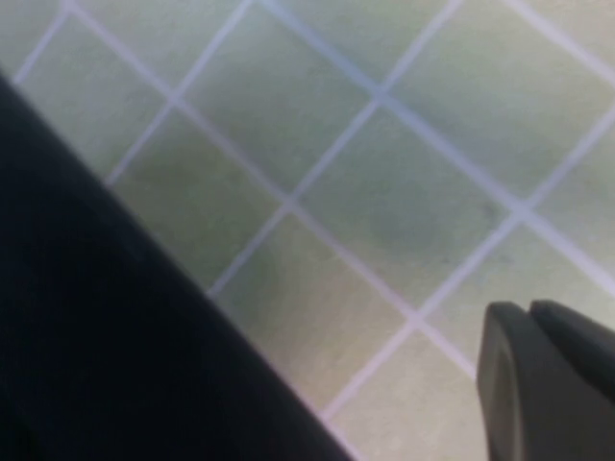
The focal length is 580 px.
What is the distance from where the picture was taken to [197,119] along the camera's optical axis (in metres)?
0.192

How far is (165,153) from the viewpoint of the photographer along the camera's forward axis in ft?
0.638

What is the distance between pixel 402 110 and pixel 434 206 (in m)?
0.029

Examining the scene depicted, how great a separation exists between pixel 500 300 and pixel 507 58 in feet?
0.217

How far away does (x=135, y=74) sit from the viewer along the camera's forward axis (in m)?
0.200

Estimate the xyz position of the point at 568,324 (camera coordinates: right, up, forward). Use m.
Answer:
(0.044, -0.014, 0.099)

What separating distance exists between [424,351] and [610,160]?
0.070m

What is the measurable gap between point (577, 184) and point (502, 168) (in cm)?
1.9

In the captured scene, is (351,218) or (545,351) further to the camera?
(351,218)

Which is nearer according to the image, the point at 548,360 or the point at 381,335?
the point at 548,360

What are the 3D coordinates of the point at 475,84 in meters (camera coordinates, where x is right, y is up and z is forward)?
(0.047, 0.044, 0.162)

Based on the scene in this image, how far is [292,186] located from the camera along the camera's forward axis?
0.581 ft

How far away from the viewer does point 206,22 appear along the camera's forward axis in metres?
0.192

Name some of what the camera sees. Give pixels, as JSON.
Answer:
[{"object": "lid", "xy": [97, 336]}]

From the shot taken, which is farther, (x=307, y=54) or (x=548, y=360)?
(x=307, y=54)

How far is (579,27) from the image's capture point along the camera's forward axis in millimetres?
154

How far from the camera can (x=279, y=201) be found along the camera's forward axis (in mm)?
178

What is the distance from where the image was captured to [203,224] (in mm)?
186
